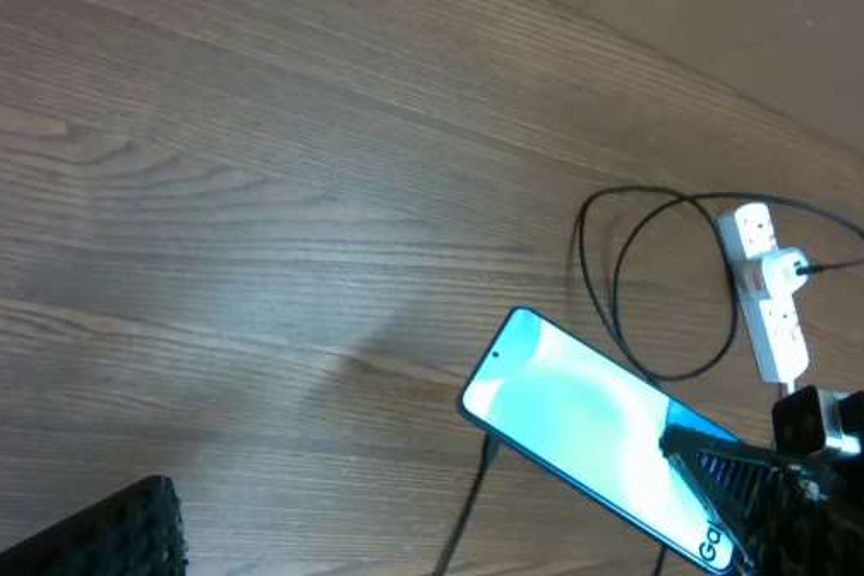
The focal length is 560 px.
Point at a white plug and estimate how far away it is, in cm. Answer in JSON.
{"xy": [763, 264], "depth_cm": 58.9}
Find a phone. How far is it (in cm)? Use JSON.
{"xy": [549, 395], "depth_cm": 29.5}
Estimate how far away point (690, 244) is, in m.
0.614
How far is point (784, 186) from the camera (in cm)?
69.2
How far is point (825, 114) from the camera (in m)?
0.693
